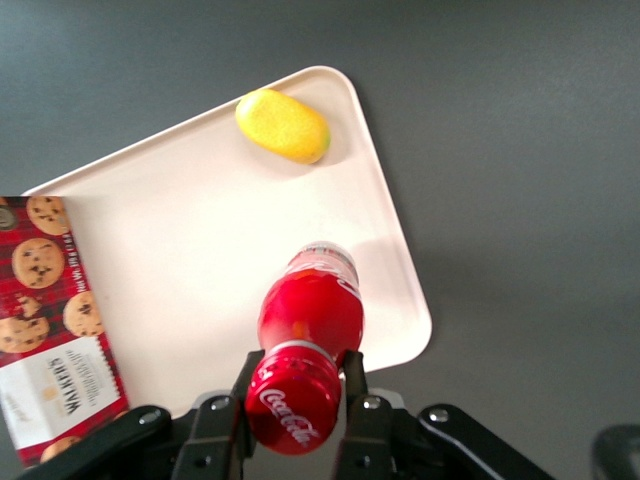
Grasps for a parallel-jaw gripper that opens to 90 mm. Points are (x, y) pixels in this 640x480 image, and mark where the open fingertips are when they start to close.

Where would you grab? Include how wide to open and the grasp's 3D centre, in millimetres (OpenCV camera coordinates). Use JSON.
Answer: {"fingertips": [[272, 167], [301, 92]], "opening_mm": 68, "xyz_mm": [-32, -95, 333]}

